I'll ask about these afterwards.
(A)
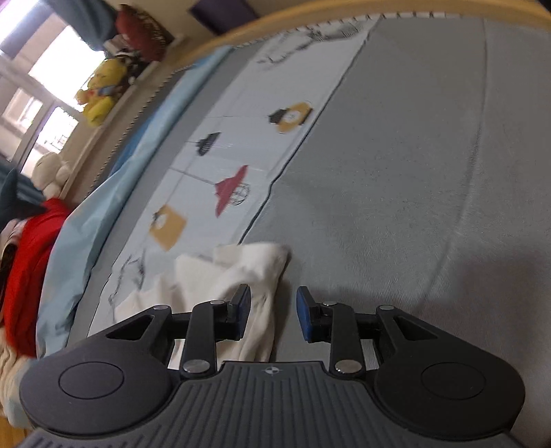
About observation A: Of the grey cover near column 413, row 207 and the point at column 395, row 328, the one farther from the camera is the grey cover near column 413, row 207.
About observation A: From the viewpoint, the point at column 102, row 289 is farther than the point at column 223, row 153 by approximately 9.5cm.
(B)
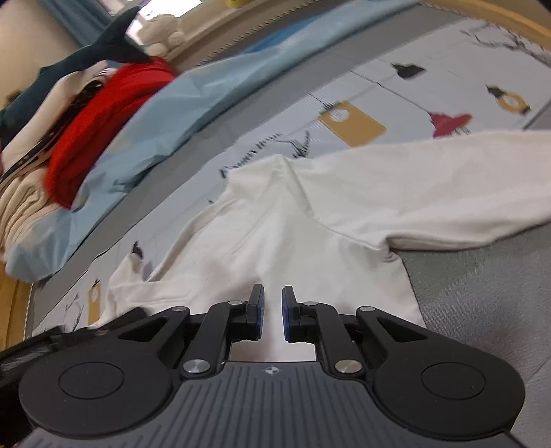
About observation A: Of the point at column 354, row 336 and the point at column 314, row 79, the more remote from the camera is the point at column 314, row 79.
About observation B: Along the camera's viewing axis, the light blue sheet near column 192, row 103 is 54.2cm out.
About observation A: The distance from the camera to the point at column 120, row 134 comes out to 103.8cm.
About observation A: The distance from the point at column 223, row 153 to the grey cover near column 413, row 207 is 31.1cm.
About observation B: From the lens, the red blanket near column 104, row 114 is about 54.3cm away.
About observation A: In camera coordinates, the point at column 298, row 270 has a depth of 23.5cm.
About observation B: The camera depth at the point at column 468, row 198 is 20.7cm.
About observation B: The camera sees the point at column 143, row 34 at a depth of 81.2cm.
